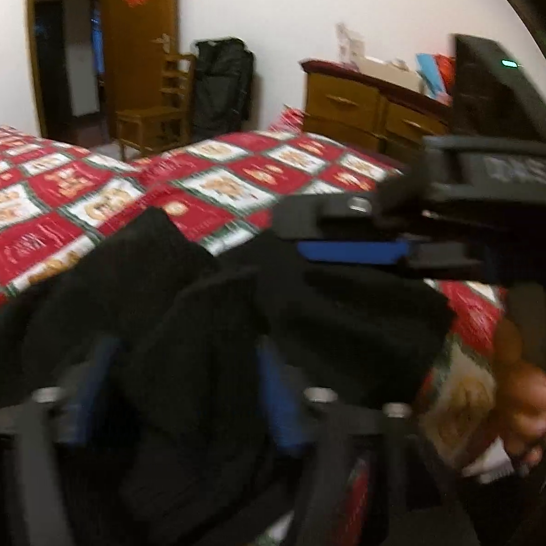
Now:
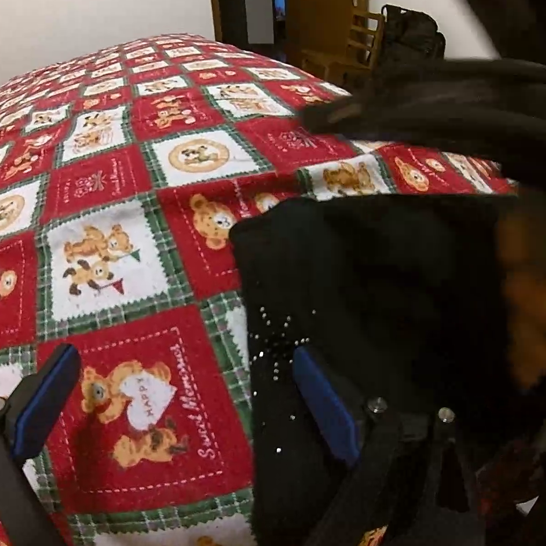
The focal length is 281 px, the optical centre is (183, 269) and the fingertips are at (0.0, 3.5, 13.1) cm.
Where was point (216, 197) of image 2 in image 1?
out of view
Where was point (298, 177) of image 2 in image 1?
[6, 294]
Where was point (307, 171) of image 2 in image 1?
[12, 285]
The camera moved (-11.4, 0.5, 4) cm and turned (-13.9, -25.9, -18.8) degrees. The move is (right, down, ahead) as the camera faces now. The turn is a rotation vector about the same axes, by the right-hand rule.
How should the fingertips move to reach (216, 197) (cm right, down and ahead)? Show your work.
Same point in image 1: out of view, so can't triangulate
Depth by eye ≈ 17.9 cm
Right of the camera = (x - centre x) × depth / focal length = (216 - 183) × 17.9 / 281 = 2.1 cm
Down from the camera = (y - centre y) × depth / focal length = (197 - 269) × 17.9 / 281 = -4.6 cm
Offset = (right, down, depth) - fingertips = (2.1, -4.6, 17.9) - (0.0, 3.5, 13.1) = (2.1, -8.1, 4.8) cm
Would the fingertips close on that exact spot? no
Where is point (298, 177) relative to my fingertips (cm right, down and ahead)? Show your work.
Same point in image 1: (6, 294)
Lens distortion: too large to triangulate
Depth by eye ≈ 17.7 cm
Right of the camera ≈ 8.0 cm
Down from the camera ≈ -6.4 cm
Offset = (right, down, depth) - fingertips = (8.0, -6.4, 17.7) - (0.0, 3.5, 13.1) = (8.0, -9.9, 4.6) cm
Would the fingertips close on that exact spot? no
